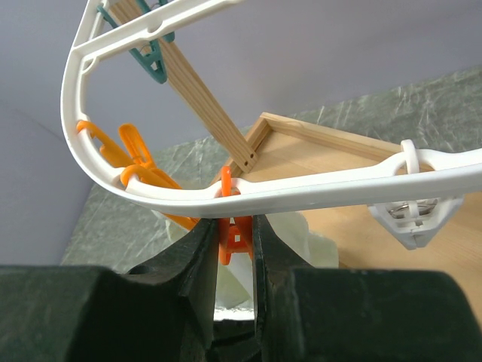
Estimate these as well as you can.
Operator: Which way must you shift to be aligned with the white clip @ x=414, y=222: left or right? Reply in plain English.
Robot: My answer: right.
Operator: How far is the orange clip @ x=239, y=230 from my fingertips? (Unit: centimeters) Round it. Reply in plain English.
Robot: Looks like 2 cm.
